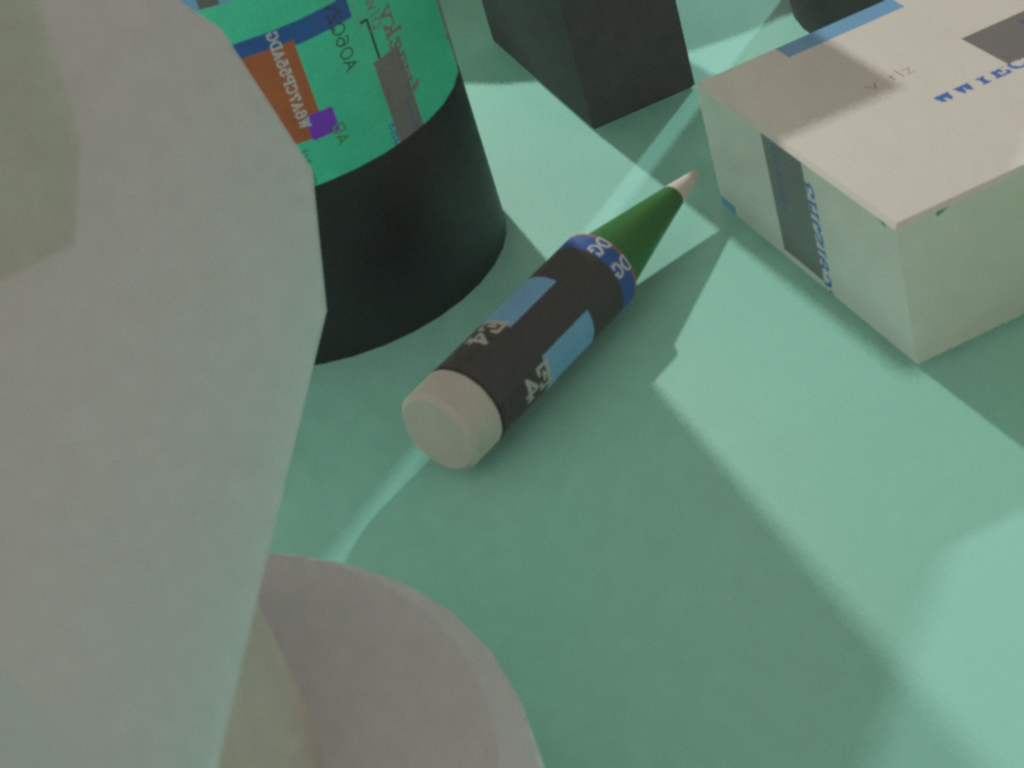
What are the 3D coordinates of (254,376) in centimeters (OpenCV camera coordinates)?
(-2.8, -0.1, 19.6)

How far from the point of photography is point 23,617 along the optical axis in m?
0.143

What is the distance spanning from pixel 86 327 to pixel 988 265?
0.198m

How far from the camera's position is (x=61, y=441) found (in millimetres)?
157

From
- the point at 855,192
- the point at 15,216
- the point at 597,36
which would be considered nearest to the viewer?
the point at 15,216

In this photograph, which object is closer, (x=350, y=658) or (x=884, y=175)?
(x=350, y=658)

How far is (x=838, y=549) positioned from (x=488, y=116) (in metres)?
0.192

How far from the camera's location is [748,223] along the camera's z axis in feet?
1.243

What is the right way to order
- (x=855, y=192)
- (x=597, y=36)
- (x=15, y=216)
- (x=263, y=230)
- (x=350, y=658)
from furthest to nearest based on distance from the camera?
(x=597, y=36), (x=855, y=192), (x=350, y=658), (x=263, y=230), (x=15, y=216)

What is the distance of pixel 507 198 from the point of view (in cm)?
41.7

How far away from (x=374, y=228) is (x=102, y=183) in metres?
0.183

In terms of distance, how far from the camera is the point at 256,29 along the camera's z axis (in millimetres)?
338

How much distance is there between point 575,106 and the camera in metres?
0.438

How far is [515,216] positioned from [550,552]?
4.60 inches

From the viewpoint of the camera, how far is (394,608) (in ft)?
0.845

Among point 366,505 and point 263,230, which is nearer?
point 263,230

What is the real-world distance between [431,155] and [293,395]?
0.158 metres

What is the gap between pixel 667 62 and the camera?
0.430 meters

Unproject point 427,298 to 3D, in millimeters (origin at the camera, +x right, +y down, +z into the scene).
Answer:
(-18, -18, 380)

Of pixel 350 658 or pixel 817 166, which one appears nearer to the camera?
pixel 350 658

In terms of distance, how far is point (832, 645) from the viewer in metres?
0.278

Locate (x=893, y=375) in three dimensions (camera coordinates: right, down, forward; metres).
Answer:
(0.068, -0.002, 0.328)

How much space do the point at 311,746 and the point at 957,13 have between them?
8.41 inches
